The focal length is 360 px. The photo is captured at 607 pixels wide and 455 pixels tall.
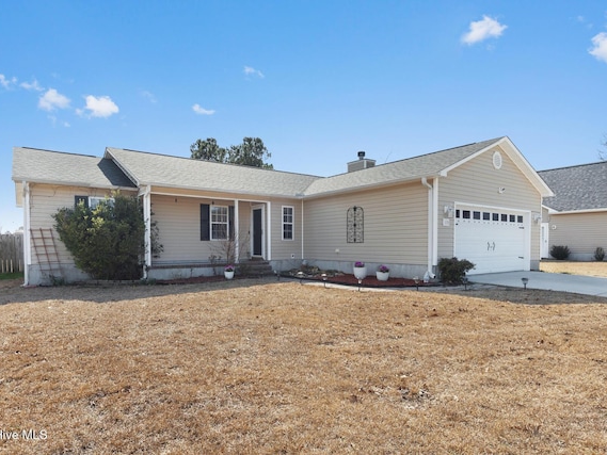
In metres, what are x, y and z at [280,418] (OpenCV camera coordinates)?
(-0.19, 1.51, 2.82)

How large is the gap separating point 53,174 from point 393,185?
35.4ft

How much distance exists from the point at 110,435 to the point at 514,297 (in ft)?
27.5

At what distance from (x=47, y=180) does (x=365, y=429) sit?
1162cm

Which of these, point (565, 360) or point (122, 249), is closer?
point (565, 360)

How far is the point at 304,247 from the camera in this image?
15.1 metres

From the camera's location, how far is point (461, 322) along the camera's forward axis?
5.96 meters

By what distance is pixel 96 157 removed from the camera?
13.9 m

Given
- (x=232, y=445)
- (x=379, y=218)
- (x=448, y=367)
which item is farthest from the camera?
(x=379, y=218)

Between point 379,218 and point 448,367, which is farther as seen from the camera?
point 379,218

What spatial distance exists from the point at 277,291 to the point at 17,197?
40.2 ft

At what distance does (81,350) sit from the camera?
4394 mm

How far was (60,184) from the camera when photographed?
1078cm

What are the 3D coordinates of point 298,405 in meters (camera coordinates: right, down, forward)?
(-0.05, 1.51, 3.04)

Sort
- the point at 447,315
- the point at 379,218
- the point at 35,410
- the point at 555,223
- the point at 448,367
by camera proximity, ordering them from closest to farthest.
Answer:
the point at 35,410, the point at 448,367, the point at 447,315, the point at 379,218, the point at 555,223

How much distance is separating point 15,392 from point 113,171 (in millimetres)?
11184

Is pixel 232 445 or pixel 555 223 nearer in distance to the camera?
pixel 232 445

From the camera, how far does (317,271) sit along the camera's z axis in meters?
13.4

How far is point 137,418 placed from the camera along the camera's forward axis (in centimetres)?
279

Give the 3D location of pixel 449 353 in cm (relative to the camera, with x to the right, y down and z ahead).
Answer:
(180, 155, 446)

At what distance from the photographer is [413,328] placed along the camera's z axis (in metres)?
5.59

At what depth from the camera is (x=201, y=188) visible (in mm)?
12128

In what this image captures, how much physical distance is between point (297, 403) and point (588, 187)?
2698 cm
